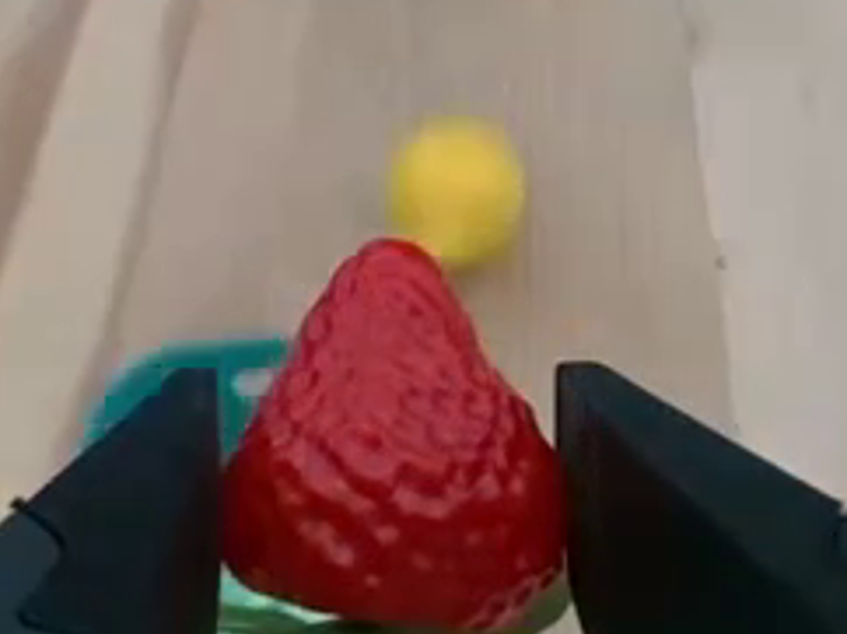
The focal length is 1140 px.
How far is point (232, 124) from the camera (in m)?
0.408
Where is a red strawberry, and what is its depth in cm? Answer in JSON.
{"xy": [393, 527], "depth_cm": 8.9}
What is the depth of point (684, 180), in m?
0.367
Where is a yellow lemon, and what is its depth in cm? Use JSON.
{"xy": [456, 173], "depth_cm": 33.6}
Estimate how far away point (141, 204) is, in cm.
39.0
